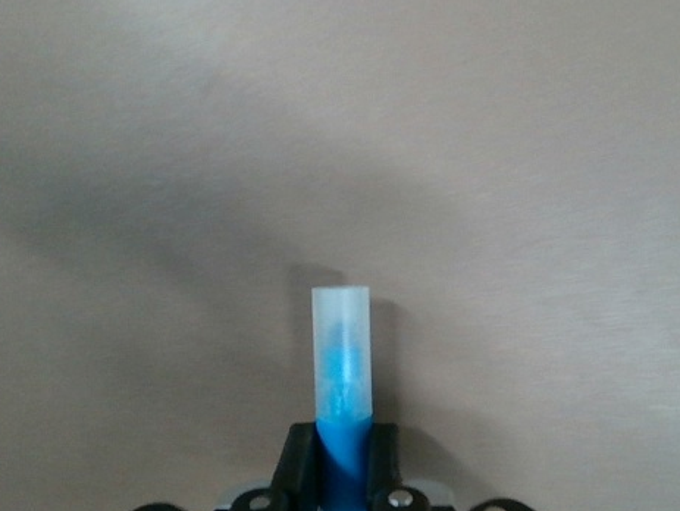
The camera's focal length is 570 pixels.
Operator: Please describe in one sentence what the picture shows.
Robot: A blue marker with a translucent cap is held upright between two black gripper fingers in front of a plain greyish surface marked by soft shadows.
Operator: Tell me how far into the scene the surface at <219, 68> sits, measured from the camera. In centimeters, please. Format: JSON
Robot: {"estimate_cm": 17.8}
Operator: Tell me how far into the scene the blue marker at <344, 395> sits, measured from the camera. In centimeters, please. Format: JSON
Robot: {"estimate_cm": 14.9}
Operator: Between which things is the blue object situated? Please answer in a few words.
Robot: Two black gripper fingers
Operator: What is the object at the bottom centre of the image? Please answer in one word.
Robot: Marker
